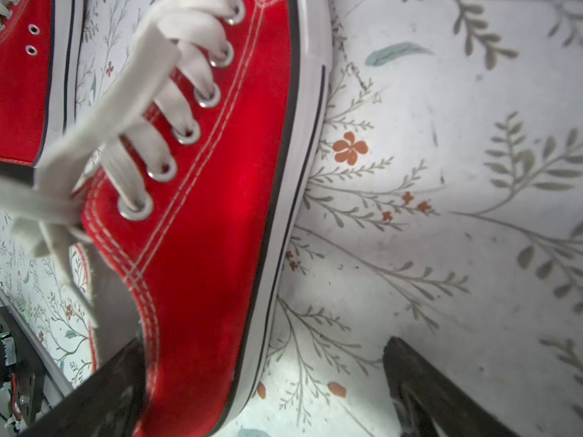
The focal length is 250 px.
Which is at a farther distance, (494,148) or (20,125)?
(20,125)

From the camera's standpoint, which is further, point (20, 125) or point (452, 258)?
point (20, 125)

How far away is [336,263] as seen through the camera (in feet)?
0.376

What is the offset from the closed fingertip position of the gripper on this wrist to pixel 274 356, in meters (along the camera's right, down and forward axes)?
(0.000, 0.018, 0.033)

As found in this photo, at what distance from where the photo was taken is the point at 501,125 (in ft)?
0.297

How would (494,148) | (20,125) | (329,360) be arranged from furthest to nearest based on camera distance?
(20,125) > (329,360) > (494,148)

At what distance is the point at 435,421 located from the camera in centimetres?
7.5

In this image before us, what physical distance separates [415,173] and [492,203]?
0.083 feet

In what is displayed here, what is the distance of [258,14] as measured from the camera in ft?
0.299

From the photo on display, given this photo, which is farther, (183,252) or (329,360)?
(329,360)

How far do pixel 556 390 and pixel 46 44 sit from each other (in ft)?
1.366

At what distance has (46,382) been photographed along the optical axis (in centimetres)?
26.5

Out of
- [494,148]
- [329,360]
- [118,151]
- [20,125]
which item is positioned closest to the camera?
[118,151]

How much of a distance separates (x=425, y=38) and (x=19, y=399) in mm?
520

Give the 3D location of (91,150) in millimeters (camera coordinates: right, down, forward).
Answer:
(-60, -19, 67)

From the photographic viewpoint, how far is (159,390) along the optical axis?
0.259ft

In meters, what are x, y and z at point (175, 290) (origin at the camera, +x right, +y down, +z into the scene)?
(-0.039, 0.022, 0.079)

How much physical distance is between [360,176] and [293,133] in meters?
0.035

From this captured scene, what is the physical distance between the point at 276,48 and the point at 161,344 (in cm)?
10.7

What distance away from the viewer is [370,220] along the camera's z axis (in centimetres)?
10.9

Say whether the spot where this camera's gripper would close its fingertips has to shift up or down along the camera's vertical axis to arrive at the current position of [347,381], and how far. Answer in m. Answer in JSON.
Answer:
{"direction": "down", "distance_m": 0.018}

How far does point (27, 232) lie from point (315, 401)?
0.128m

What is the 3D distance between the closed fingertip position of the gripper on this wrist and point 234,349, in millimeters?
15

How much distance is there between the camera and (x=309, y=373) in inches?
4.70

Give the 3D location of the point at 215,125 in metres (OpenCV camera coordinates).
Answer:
(-0.029, -0.033, 0.089)

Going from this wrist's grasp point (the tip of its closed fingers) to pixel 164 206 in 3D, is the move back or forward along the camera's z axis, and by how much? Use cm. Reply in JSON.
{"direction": "back", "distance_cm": 1.8}

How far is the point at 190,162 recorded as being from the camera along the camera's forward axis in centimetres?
8.4
